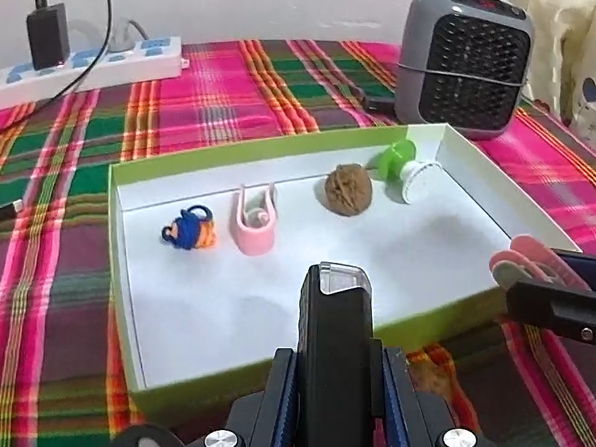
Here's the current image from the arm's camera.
A robot computes the horizontal offset from the grey heater to the walnut in image pixels, with x increasing rightward. Is that offset positive or negative?
Options: positive | negative

negative

Someone told to hand over the left one of the charger and the pink clip, as seen in this photo, gives the charger. Was that wrong?
Options: no | yes

no

Asked to hand over the left-hand one of the two as seen in the picture, which would you give, the charger or the walnut?
Options: the walnut | the charger

the charger

Someone sees this photo directly on a screen. Which half, right or left, should they look at to find the grey heater?
Options: right | left

right

To make the charger as far from the camera as the blue-orange toy, which way would the charger need to move, toward the camera or away from the camera?
Options: away from the camera | toward the camera

toward the camera

Suppose a radar at the camera lens pinged once. Would the echo off the blue-orange toy arrive before the echo off the charger?
Options: yes | no

yes

